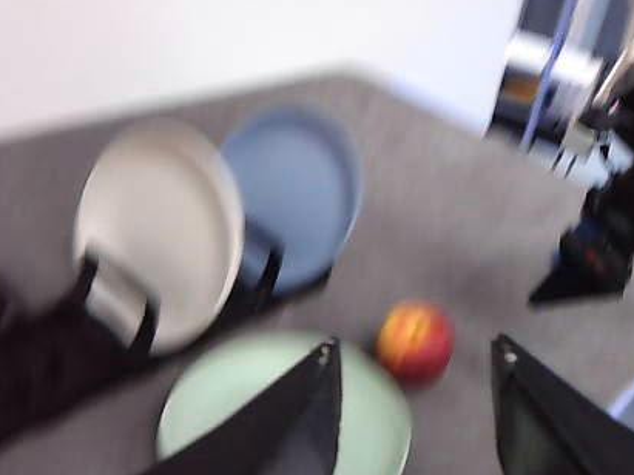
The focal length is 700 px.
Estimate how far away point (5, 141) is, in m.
0.888
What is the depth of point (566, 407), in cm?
10.0
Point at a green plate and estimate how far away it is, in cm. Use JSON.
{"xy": [232, 372], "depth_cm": 62.7}
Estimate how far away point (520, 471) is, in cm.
11.1
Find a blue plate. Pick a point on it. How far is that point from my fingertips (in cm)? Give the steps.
Where the fingertips would meet: pixel (422, 386), depth ≈ 12.3 cm
Blue plate: pixel (290, 156), depth ≈ 74.9 cm
Forward = object depth − fingertip depth = 74.9 − 12.3 = 62.6 cm
Right of the fingertips ≈ -13.6 cm
Down from the fingertips ≈ -9.6 cm
Total distance = √(forward² + right² + down²) = √(62.6² + (-13.6)² + (-9.6)²) = 64.8 cm
